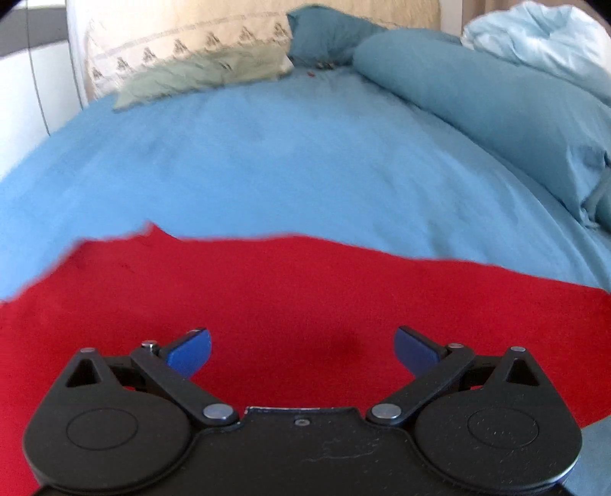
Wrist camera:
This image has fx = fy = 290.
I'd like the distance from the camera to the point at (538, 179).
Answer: around 10.7 inches
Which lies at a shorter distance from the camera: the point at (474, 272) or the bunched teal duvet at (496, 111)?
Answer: the point at (474, 272)
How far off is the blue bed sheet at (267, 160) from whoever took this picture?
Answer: around 13.1 inches
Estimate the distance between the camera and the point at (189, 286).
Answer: around 7.3 inches
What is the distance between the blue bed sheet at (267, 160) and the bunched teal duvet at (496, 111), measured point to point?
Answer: around 13.7 inches
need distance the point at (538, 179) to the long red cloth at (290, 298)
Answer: around 14.5 inches
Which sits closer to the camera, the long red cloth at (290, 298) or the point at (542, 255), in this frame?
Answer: the long red cloth at (290, 298)
